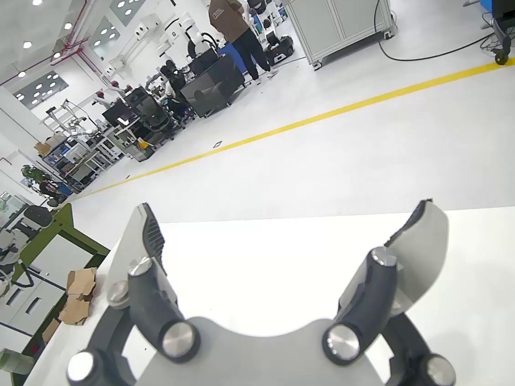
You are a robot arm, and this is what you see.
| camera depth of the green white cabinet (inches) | 40.3 |
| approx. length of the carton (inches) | 5.8 |
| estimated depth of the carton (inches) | 21.4 |
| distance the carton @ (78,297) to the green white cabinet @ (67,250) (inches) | 27.4 |
